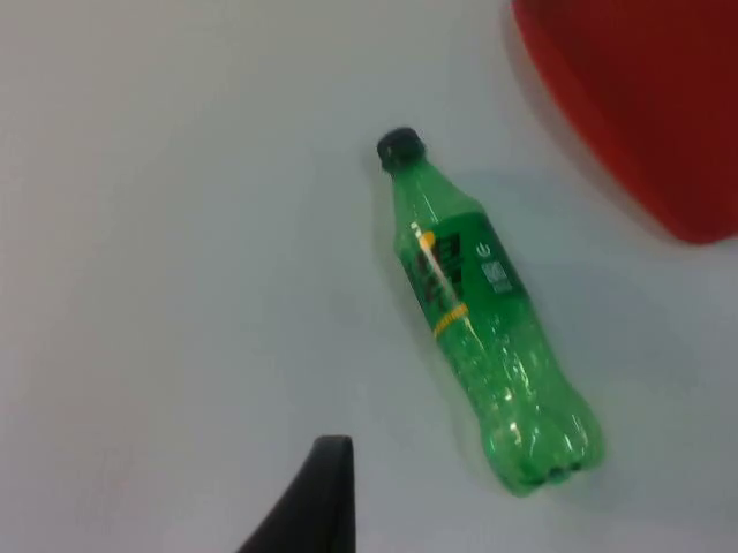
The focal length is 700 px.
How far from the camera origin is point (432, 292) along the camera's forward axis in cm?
40.3

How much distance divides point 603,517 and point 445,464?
0.302ft

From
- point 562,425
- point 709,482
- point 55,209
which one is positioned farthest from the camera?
point 55,209

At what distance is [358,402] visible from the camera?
0.419 m

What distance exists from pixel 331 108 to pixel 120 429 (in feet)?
0.865

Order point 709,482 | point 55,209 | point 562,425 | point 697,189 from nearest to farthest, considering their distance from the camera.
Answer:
point 562,425 < point 709,482 < point 55,209 < point 697,189

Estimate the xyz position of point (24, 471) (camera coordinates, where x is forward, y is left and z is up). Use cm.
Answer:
(39.0, 19.0, -10.0)

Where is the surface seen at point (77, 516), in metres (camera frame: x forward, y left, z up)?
(0.383, 0.158, -0.122)

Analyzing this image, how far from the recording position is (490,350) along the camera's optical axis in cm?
38.3

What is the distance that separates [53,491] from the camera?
38.7 cm

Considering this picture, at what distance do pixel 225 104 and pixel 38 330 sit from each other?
0.661 feet

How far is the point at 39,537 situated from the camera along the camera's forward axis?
1.236 ft

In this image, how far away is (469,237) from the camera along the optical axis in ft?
1.319

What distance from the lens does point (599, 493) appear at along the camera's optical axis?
1.332ft

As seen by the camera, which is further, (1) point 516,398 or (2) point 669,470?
(2) point 669,470

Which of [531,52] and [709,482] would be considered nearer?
[709,482]

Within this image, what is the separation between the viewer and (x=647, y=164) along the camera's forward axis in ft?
1.656

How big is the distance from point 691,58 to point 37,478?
0.541 metres

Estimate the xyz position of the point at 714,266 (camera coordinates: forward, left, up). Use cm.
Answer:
(47.7, -22.8, 1.5)

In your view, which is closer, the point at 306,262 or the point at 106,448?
the point at 106,448

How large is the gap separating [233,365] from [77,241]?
133mm

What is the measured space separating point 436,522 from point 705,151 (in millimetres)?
330

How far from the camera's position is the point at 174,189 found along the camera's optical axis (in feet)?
1.561
